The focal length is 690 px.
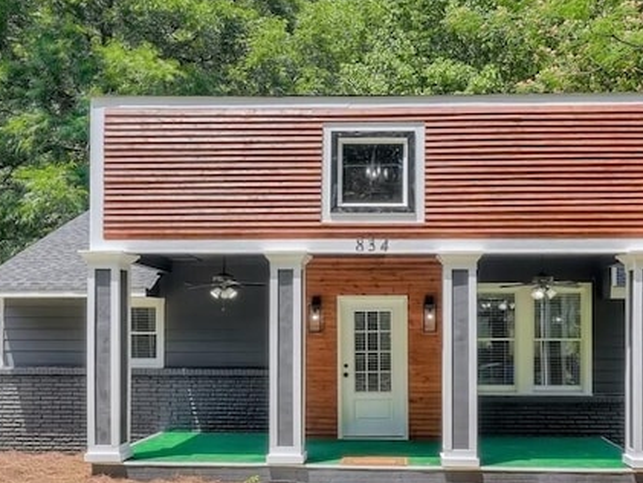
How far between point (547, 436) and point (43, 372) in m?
7.67

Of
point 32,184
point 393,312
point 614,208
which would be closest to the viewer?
point 614,208

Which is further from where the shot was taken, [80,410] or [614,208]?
[80,410]

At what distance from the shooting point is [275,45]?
18.9 m

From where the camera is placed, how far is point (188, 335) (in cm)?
1088

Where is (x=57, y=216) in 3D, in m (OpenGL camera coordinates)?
(-5.80, 0.54, -15.70)

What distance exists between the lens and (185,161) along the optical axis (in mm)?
8637

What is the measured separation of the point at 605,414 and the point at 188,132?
23.4 ft

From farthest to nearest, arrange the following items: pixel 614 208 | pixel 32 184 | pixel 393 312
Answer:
pixel 32 184
pixel 393 312
pixel 614 208

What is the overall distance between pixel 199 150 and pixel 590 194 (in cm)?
474

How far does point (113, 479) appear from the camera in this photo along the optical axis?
831cm

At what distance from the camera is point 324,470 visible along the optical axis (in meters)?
8.10

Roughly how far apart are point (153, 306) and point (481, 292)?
16.7 ft

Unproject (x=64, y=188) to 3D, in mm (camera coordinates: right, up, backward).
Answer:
(-5491, 1119, -15315)

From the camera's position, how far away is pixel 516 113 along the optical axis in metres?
8.26

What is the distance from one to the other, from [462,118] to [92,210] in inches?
182

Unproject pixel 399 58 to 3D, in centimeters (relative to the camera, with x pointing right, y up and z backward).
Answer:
(205, 475, -1811)

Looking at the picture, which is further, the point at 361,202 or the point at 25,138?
the point at 25,138

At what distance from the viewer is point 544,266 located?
33.3 feet

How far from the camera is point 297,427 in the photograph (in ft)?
26.7

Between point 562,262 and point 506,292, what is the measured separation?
0.95 meters

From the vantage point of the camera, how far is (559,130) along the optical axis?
8161 mm

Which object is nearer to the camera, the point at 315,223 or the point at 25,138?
the point at 315,223
